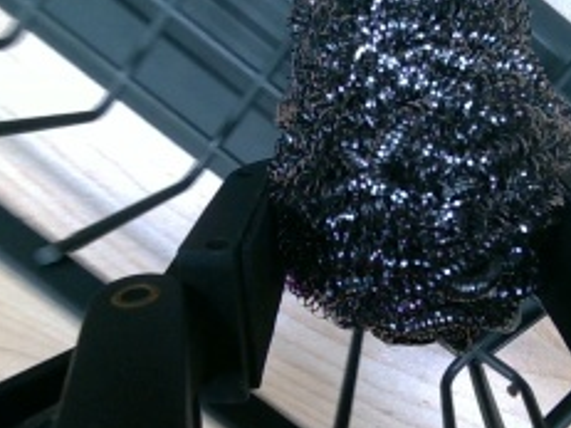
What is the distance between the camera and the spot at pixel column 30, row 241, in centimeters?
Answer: Depth: 9.1 cm.
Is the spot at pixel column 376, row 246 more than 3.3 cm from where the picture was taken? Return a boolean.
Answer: True
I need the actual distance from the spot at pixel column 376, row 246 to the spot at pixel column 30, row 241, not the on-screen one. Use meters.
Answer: It's about 0.055 m.
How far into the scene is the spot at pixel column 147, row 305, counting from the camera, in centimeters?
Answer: That's 7.0 cm.
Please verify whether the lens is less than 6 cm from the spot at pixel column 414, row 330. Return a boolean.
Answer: False
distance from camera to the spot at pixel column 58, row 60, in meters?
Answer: Depth: 0.185 m.
